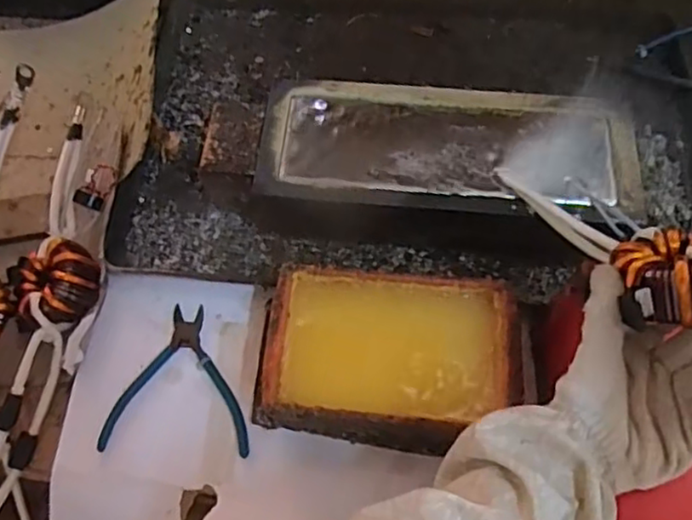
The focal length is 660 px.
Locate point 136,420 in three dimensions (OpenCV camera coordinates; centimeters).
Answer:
(-18.3, 14.0, 56.8)

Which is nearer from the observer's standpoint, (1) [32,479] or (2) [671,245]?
(2) [671,245]

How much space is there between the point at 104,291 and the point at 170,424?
0.461 feet

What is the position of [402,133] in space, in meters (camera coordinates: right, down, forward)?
(0.052, -0.119, 0.624)

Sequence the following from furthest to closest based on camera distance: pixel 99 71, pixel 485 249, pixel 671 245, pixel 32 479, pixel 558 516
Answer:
pixel 99 71 → pixel 485 249 → pixel 32 479 → pixel 671 245 → pixel 558 516

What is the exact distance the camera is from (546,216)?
1.867ft

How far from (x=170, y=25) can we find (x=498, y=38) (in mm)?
395

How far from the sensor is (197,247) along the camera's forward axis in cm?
65.2

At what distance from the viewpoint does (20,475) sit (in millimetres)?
563

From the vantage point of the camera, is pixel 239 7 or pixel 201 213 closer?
pixel 201 213

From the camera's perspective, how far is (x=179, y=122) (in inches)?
28.70

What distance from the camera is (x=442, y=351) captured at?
0.551m

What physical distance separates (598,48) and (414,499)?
24.01 inches

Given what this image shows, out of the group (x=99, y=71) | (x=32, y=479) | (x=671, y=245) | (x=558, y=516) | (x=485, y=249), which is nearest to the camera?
(x=558, y=516)

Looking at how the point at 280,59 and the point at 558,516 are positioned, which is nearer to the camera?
the point at 558,516

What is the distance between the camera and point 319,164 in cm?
60.2

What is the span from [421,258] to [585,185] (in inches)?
6.28

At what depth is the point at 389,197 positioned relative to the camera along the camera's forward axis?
1.936ft

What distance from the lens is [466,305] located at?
0.564 m

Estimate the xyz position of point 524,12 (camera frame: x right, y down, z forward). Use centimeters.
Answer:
(21.7, -30.2, 82.4)

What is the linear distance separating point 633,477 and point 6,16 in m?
0.849

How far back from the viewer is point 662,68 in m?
0.757

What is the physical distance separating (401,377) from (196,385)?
184mm
